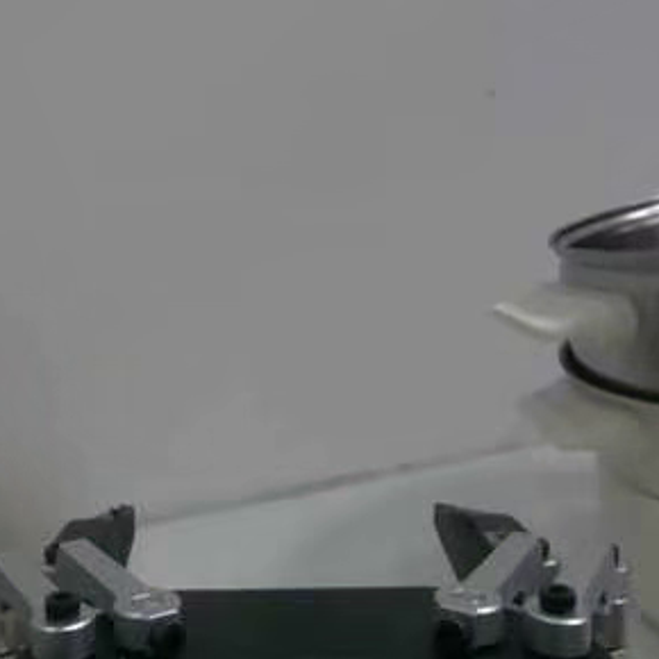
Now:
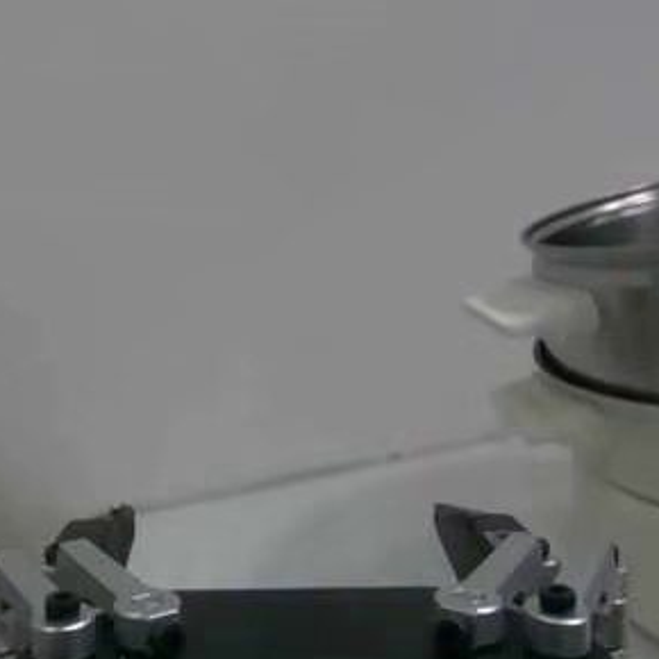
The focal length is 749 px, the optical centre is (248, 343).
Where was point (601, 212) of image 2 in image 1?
[629, 219]
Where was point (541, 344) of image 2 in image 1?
[568, 350]
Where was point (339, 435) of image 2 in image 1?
[350, 442]
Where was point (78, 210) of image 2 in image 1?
[88, 213]
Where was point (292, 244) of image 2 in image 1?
[304, 249]
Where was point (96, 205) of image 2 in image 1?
[106, 208]
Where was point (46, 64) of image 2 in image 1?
[58, 66]
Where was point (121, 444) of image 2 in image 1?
[128, 450]
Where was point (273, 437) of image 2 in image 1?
[283, 444]
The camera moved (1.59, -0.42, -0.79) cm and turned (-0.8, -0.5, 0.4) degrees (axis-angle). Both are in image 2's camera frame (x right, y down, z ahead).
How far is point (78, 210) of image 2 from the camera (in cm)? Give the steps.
Same point in image 1: (88, 213)
Lens distortion: small
With the camera's turn undone = (88, 213) rotated by (0.8, 0.5, -0.4) degrees = (93, 204)
Disparity in x = 93 - 78 = 15 px
Pixels from centre = 93 - 248 = -155 px
Depth = (focal length × move right - pixels from centre × move ahead) / disparity = (749 × 1.59 - (-155) × (-0.79)) / 15 = (1190.91 - 122.45) / 15 = 1068.46 / 15 = 71.2 cm
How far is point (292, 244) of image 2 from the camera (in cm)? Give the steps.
Same point in image 1: (304, 249)
Lens distortion: small
With the camera's turn undone = (304, 249) rotated by (0.8, 0.5, -0.4) degrees = (310, 238)
Disparity in x = 310 - 292 = 18 px
Pixels from centre = 310 - 248 = 62 px
Depth = (focal length × move right - pixels from centre × move ahead) / disparity = (749 × 1.59 - 62 × (-0.79)) / 18 = (1190.91 - (-48.98)) / 18 = 1239.89 / 18 = 68.9 cm
